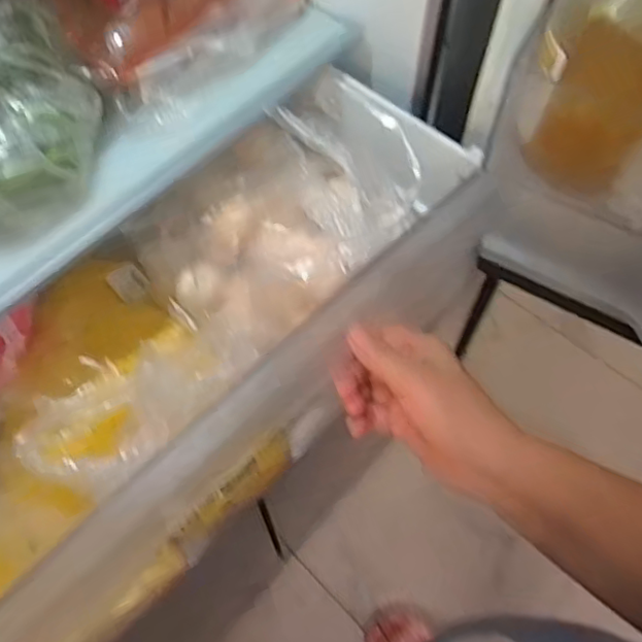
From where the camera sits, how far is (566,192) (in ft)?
1.334

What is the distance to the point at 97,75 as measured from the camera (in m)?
0.431

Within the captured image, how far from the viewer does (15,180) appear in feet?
1.247

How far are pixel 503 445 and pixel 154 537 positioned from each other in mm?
216

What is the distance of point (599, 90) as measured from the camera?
1.096ft

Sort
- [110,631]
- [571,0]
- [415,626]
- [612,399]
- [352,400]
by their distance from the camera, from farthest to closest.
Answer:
[612,399] > [415,626] > [110,631] > [352,400] > [571,0]

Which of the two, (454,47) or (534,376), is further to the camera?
(534,376)

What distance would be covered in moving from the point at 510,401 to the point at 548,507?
4.498 feet

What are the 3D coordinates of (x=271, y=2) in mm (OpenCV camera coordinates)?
(-42, -271, 488)

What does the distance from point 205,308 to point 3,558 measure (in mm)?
223

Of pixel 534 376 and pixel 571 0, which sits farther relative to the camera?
pixel 534 376

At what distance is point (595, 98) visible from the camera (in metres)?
0.340

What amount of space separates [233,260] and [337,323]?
129 millimetres

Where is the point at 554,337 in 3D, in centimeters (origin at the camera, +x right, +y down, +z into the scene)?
(55.5, 2.5, 156.9)

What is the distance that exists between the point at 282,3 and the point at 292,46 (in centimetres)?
3.8

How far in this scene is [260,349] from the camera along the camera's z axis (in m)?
0.447

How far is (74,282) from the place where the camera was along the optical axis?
57.8cm

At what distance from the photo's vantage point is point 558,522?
38.5 cm

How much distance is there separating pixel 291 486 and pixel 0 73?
1.402 metres

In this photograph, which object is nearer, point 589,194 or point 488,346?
point 589,194

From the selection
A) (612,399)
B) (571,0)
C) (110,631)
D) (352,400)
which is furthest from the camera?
(612,399)

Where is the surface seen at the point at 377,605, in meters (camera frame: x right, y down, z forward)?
(0.103, 0.541, 1.344)

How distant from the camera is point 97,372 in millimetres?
502
